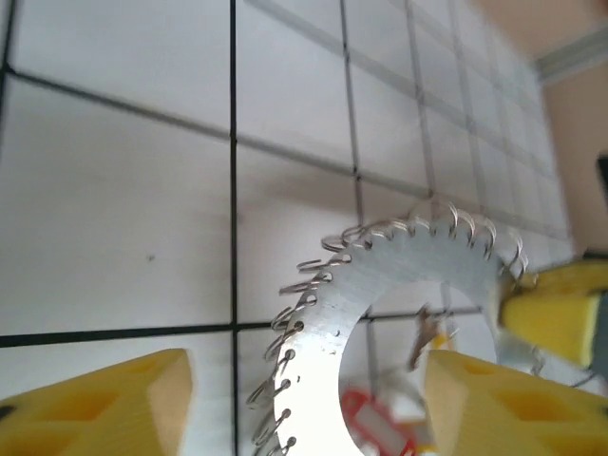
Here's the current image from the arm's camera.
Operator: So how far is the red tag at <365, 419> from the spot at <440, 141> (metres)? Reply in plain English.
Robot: The red tag at <365, 419> and the spot at <440, 141> are 0.263 m apart.
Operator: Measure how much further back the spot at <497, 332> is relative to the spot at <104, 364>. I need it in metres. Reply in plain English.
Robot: The difference in camera distance, the spot at <497, 332> minus the spot at <104, 364>, is 0.041 m.
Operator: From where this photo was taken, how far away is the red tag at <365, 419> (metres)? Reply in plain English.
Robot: The depth of the red tag at <365, 419> is 0.220 m.
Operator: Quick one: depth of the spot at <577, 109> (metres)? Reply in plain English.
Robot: The photo places the spot at <577, 109> at a depth of 0.644 m.
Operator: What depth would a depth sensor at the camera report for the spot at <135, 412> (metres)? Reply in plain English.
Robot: The camera is separated from the spot at <135, 412> by 0.066 m.
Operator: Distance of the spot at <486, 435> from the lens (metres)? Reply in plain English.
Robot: The z-distance from the camera to the spot at <486, 435> is 0.063 m.
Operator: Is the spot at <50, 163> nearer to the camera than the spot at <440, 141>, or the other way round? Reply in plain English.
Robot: From the camera's viewpoint, the closer of the spot at <440, 141> and the spot at <50, 163> is the spot at <50, 163>.
